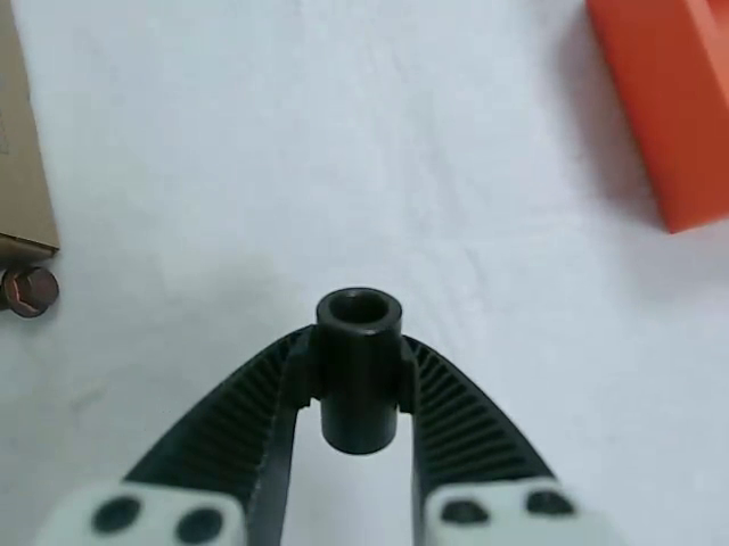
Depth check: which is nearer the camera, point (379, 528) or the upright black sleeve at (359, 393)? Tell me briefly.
The upright black sleeve at (359, 393) is in front.
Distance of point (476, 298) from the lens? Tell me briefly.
That's 0.194 metres.
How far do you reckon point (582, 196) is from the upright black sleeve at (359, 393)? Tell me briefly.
Roughly 0.125 metres.
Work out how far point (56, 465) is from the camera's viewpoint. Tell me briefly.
The camera is 0.195 metres from point (56, 465).
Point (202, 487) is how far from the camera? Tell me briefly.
Its depth is about 0.081 metres.
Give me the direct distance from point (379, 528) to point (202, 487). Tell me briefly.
Just about 0.123 metres.
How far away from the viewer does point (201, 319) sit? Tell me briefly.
It's roughly 0.198 metres from the lens.
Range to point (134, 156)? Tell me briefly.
Estimated at 0.208 metres.
